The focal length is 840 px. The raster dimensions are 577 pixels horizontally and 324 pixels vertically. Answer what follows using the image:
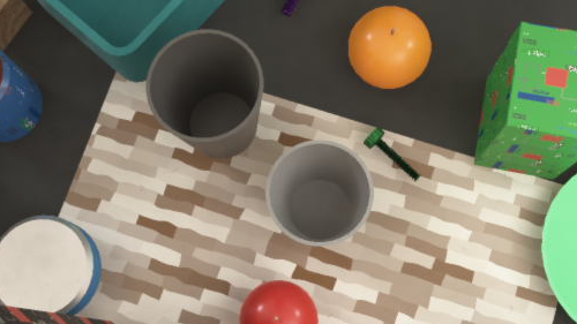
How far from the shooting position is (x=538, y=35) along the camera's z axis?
596 mm

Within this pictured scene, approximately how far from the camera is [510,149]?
2.095 ft

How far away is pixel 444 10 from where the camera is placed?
0.740m

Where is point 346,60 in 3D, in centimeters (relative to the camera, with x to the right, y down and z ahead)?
(5.1, -8.9, 73.3)

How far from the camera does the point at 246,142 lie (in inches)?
27.01

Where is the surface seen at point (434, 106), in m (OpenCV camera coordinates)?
(0.126, -0.048, 0.721)

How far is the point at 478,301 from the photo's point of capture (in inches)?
26.88

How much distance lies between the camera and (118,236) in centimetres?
70.6

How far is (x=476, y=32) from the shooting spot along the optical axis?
2.408ft

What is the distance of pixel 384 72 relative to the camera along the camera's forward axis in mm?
676

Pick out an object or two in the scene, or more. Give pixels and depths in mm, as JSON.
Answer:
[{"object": "can", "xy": [45, 266], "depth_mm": 667}, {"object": "bolt", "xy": [389, 151], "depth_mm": 700}]
